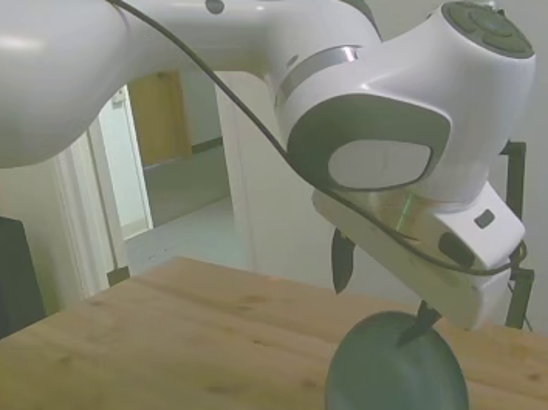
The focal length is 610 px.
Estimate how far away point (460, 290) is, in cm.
50.8
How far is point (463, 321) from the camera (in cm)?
51.9
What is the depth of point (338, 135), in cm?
38.8
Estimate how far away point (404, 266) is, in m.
0.547
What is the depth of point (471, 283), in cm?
48.9
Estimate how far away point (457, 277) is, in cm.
50.8
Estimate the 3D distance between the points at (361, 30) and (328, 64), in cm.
5.3
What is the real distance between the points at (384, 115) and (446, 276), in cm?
19.5
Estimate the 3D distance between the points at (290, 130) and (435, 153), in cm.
9.9
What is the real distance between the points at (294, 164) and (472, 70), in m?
0.131
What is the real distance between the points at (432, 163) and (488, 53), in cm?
8.0
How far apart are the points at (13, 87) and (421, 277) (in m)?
0.370
